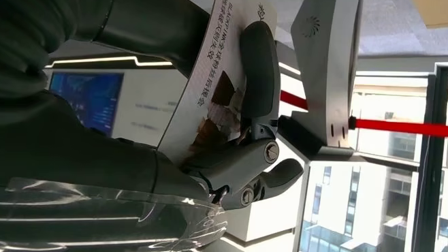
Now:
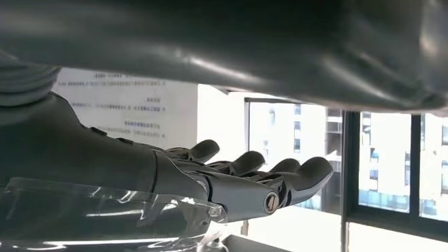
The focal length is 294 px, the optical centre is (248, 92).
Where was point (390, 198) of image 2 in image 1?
out of view
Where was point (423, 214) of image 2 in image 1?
out of view
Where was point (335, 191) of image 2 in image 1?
out of view
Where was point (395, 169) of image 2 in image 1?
out of view
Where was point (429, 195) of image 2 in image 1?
out of view
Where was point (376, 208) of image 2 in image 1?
out of view
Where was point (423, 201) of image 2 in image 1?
out of view
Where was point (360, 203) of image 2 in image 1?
out of view
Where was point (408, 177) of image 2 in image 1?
out of view
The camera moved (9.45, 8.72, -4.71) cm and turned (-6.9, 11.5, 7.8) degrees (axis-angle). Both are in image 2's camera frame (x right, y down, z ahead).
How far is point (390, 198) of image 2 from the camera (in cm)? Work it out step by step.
Match in image 1: out of view, so can't triangulate
Depth ≈ 316.7 cm
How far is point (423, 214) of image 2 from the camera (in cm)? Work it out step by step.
Match in image 1: out of view, so can't triangulate
Depth ≈ 305.4 cm
